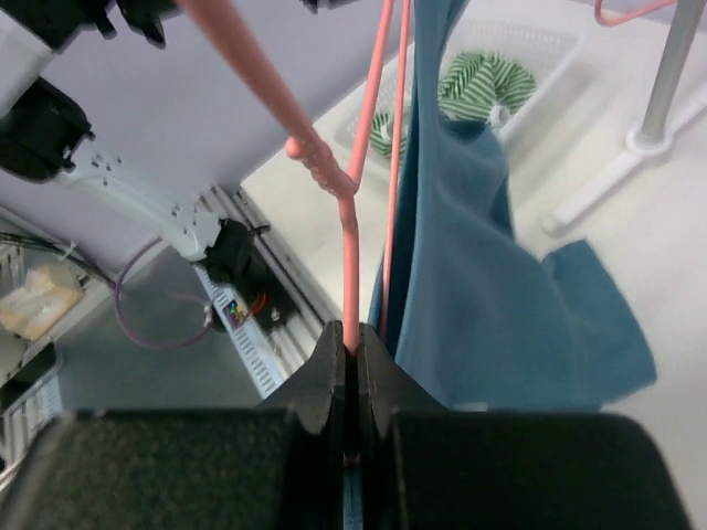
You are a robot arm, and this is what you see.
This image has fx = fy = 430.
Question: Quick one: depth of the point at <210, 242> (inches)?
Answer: around 23.8 in

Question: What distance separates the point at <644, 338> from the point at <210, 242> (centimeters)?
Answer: around 55.3 cm

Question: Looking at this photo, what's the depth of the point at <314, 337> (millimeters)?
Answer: around 643 mm

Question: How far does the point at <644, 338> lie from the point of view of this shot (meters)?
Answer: around 0.478 m

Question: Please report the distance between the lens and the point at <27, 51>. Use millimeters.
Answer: around 316 mm

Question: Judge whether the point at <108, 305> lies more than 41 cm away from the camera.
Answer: yes

